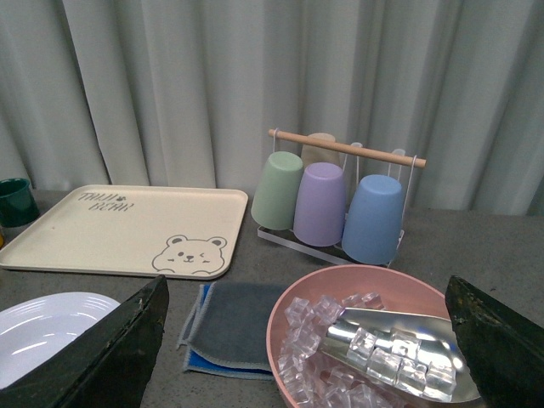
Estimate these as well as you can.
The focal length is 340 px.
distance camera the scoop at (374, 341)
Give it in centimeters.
31.5 cm
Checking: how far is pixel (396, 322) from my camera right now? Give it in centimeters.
32.5 cm
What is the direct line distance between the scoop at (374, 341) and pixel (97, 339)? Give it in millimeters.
294 mm
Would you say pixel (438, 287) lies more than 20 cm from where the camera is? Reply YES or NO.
YES
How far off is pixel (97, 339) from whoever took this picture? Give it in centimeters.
7.2 cm
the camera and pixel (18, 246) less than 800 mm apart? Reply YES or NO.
YES
